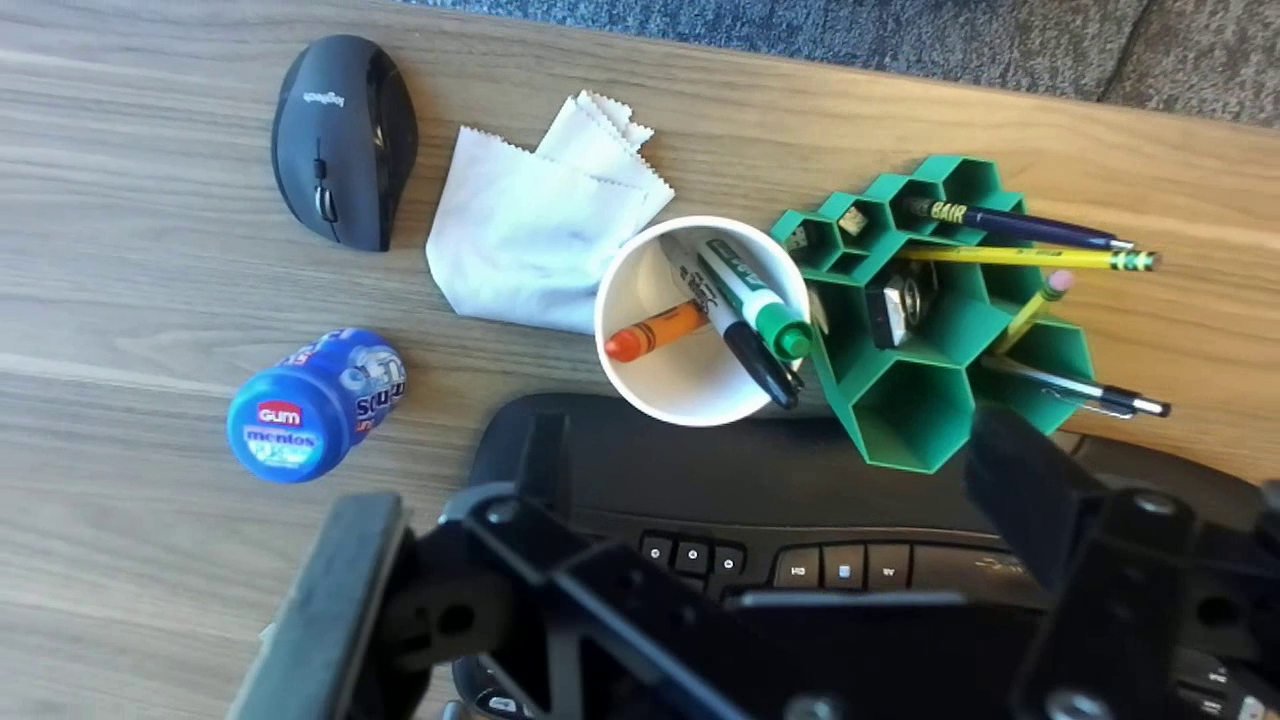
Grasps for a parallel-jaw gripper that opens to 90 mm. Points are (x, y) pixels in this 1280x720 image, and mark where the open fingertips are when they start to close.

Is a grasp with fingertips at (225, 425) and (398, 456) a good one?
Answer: Yes

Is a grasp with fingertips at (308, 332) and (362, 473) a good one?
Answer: Yes

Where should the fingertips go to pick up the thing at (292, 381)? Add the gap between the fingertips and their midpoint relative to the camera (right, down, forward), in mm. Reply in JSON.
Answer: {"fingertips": [[262, 347], [363, 469]], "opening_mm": 77, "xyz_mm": [-160, 25, 362]}

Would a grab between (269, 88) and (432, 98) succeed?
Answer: Yes

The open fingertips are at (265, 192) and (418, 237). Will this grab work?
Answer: Yes

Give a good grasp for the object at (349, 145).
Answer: [[285, 65], [424, 181]]

